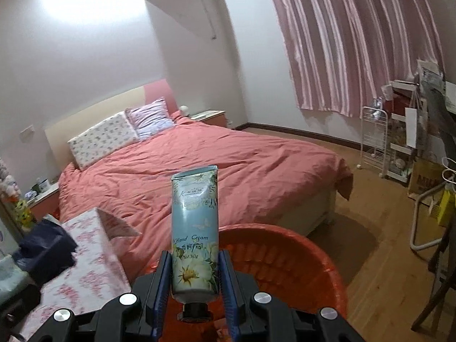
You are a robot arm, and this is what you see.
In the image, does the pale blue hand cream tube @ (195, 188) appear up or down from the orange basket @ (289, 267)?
Up
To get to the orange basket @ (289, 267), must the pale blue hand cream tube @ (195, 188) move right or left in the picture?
Right
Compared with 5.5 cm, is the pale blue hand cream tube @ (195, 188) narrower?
Yes
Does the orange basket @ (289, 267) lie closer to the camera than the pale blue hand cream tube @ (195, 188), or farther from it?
Farther
